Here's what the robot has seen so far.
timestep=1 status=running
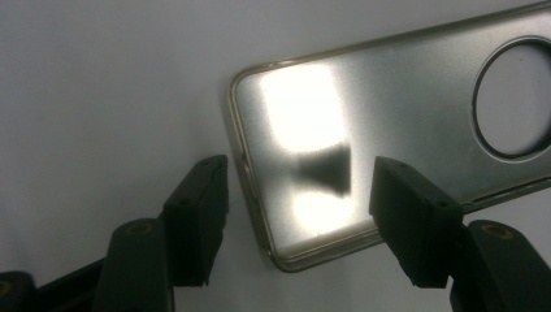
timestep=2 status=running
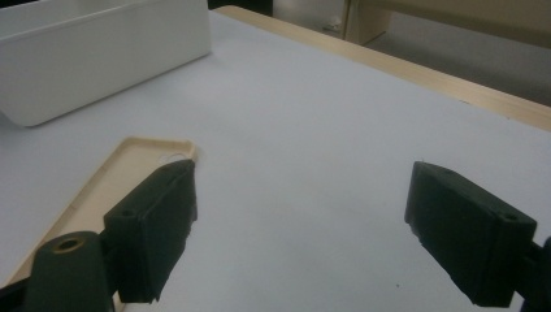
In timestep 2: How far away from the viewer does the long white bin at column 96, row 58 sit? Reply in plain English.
About 31.7 centimeters from the camera.
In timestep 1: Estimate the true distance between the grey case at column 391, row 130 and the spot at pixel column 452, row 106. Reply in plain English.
About 3.3 centimeters.
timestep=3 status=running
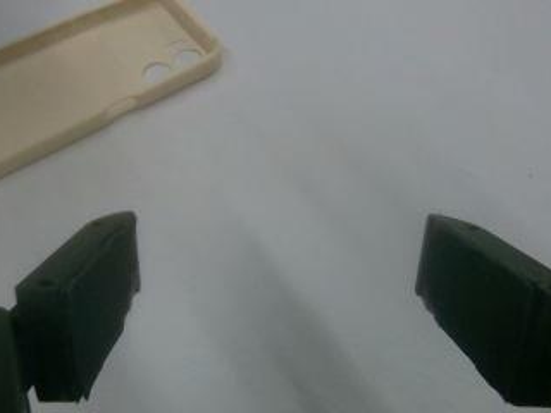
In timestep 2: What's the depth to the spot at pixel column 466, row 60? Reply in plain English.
Around 182.5 centimeters.
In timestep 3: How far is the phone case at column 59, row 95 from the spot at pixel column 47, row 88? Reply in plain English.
Close to 1.0 centimeters.
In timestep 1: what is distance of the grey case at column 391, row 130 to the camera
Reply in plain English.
Close to 12.6 centimeters.
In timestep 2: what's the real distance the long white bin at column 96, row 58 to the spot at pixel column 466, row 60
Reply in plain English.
The distance is about 214.9 centimeters.
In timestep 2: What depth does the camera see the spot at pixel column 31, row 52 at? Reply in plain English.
I'd estimate 27.3 centimeters.
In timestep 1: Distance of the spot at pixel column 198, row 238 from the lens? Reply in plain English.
Around 6.5 centimeters.
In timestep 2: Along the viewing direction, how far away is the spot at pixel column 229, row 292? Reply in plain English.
Depth: 18.8 centimeters.
